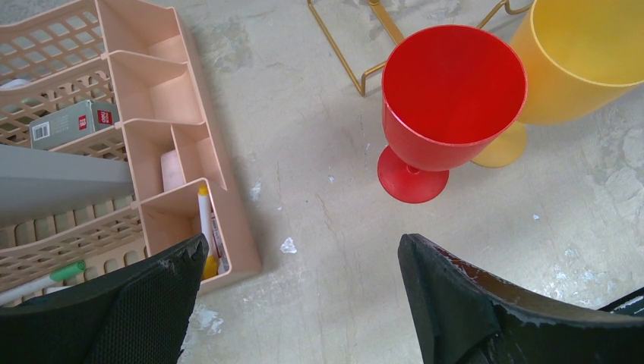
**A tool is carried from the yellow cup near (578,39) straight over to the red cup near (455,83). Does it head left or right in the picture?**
left

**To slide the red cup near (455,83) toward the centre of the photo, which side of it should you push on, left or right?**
right

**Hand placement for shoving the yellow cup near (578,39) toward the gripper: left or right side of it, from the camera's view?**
right

